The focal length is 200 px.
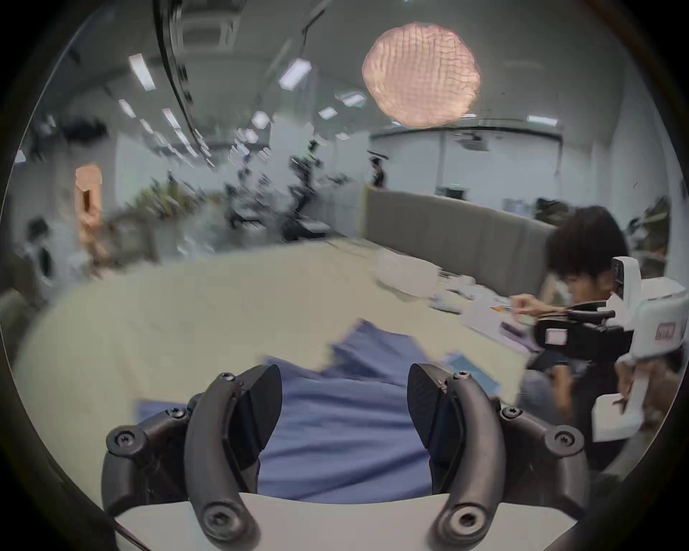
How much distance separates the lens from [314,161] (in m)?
2.39

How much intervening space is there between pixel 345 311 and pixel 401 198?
79.3cm

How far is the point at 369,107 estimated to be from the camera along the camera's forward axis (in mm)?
6636

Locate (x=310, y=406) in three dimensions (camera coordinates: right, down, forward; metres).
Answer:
(-0.056, 0.215, 0.286)

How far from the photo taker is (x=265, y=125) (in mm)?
5459

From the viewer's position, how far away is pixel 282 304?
22.56 inches

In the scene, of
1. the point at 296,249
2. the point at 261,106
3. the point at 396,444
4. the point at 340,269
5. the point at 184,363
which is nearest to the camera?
the point at 396,444

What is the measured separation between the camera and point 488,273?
74.5 centimetres

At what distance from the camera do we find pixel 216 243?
3.12 meters

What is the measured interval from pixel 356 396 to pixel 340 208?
11.399ft

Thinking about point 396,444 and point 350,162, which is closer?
point 396,444

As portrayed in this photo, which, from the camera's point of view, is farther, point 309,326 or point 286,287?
point 286,287

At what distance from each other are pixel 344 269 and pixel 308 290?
9.44 inches

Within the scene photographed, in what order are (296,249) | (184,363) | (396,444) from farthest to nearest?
1. (296,249)
2. (184,363)
3. (396,444)

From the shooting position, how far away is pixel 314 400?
0.30 metres

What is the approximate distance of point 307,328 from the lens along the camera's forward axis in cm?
48.2

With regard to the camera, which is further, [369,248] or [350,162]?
[350,162]

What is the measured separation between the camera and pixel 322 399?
30.1 centimetres

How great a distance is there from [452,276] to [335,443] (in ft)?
2.77

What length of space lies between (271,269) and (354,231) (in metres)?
2.60

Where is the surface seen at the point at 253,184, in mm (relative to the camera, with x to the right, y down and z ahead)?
(-1803, -1803, 3493)

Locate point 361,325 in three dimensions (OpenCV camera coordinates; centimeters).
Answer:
(4.1, 12.5, 50.4)

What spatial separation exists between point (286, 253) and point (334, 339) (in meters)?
0.68
